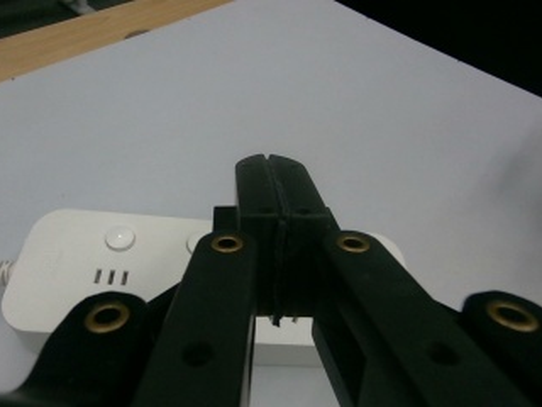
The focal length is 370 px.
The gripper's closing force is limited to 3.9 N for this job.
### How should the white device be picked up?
Gently by its sides, without pulling the cord.

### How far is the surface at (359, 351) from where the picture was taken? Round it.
7 cm

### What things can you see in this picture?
I can see a black gripper with brass-colored rings, a white device with a cord, a pale flat surface and a wooden edge.

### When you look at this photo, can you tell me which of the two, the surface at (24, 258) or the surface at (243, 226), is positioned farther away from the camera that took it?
the surface at (24, 258)

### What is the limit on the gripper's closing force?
3.9 N

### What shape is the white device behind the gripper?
It is a long rectangle with rounded corners.

